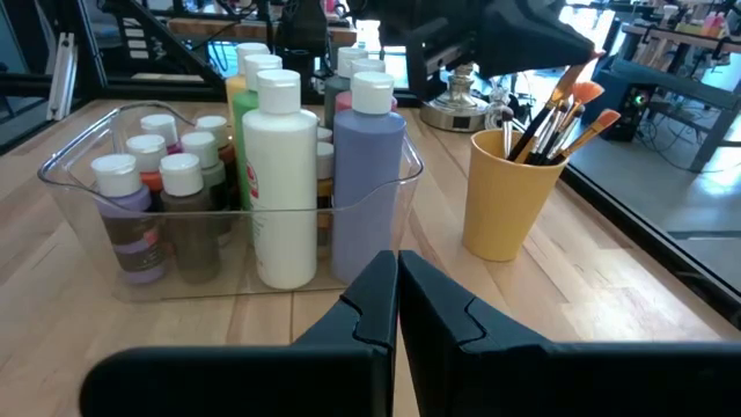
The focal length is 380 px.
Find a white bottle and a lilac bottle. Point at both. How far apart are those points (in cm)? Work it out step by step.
White bottle: pixel (279, 125), depth ≈ 22.9 cm
Lilac bottle: pixel (368, 127), depth ≈ 24.2 cm
Difference across the image ≈ 5.5 cm
Depth difference = 24.2 − 22.9 = 1.3 cm
Straight-line distance = √(difference across the image² + depth difference²) = √(5.5² + 1.3²) = 5.7 cm
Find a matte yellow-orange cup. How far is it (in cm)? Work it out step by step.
Pixel: (511, 187)
Edges: (468, 183), (537, 215)
Span in the image = √((537 − 468)² + (215 − 183)²) = 76 px
True span ≈ 6.4 cm
Distance from the camera = focal length × true span ÷ span in the image = 380 × 6.4 ÷ 76 = 32.0 cm
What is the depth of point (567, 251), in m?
0.377
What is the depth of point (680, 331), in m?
0.295
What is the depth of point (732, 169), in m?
2.816
